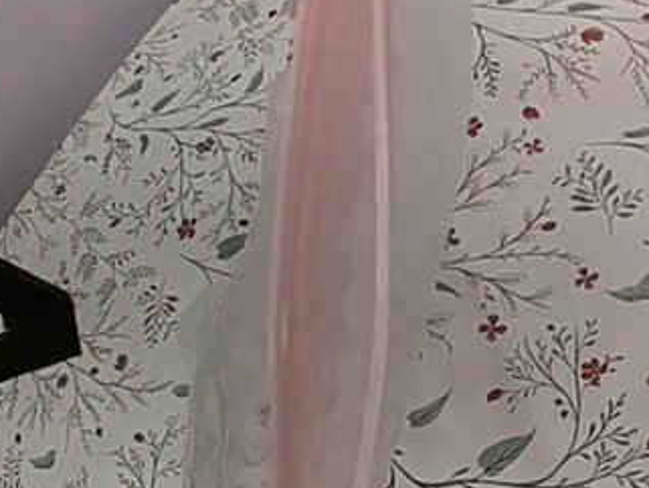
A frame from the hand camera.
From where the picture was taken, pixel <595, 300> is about 0.325 m away.
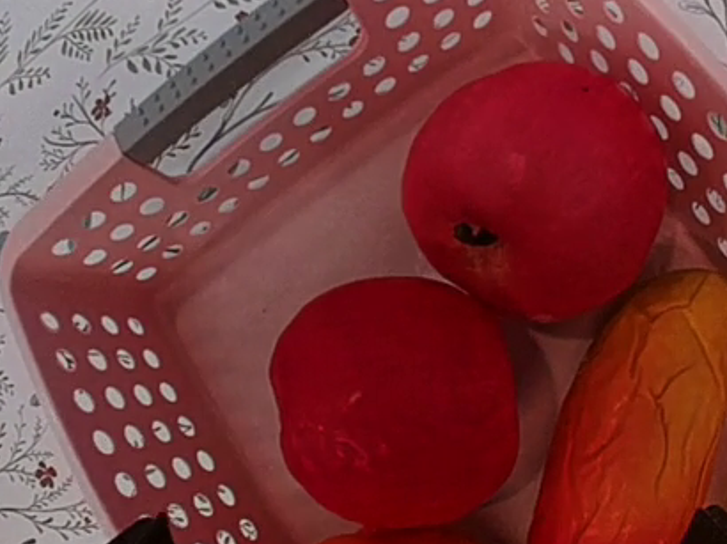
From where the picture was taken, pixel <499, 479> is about 0.156 m away.
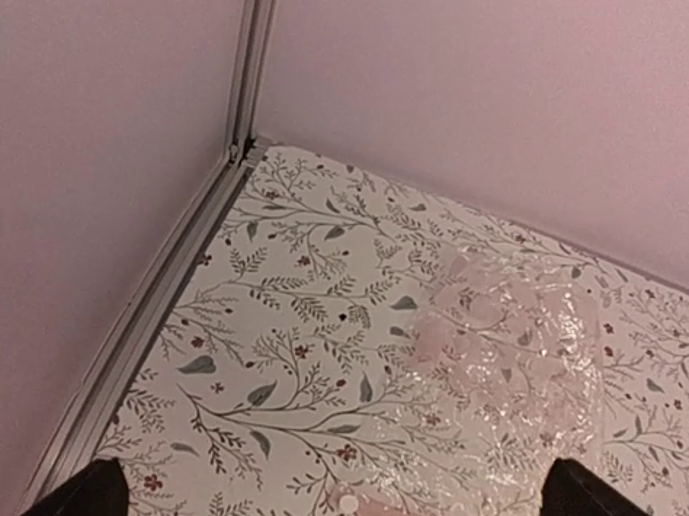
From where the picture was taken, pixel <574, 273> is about 0.642 m away.
